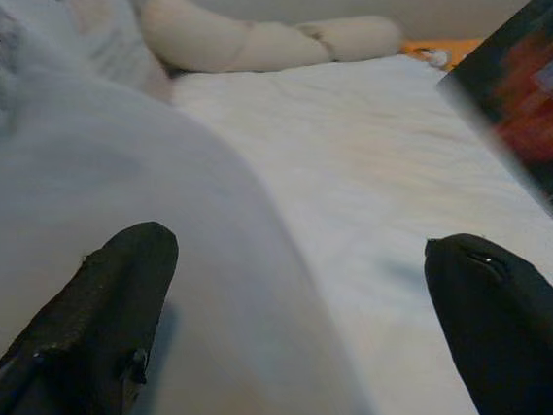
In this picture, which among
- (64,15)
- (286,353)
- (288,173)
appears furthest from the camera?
(288,173)

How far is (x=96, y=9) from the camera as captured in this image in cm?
59.9

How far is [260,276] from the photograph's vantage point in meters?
0.162

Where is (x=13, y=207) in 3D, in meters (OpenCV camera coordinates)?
(-0.097, 0.000, 0.143)

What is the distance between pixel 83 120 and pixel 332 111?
0.642m

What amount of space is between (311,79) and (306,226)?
0.628 metres

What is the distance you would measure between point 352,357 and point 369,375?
0.064ft

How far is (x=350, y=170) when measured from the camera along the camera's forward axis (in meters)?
0.585

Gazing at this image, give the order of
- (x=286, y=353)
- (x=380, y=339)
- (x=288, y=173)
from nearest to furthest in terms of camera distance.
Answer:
1. (x=286, y=353)
2. (x=380, y=339)
3. (x=288, y=173)

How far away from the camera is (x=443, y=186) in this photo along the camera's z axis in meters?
0.545

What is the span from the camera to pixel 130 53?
2.322 ft

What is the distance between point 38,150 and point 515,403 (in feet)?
0.668

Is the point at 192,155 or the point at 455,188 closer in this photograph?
the point at 192,155

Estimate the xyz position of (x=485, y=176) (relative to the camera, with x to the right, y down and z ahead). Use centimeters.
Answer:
(29.4, -4.4, 56.3)

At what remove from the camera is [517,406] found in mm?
68

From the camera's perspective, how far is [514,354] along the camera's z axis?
0.227 ft

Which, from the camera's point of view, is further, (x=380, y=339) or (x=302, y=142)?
(x=302, y=142)

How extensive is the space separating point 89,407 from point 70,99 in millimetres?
254

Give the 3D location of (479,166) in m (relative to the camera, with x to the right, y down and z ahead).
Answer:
(0.300, -0.060, 0.590)

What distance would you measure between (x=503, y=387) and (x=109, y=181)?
15.7 centimetres

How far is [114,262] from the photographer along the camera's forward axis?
3.01 inches

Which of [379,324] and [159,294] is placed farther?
[379,324]

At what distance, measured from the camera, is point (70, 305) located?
64 millimetres
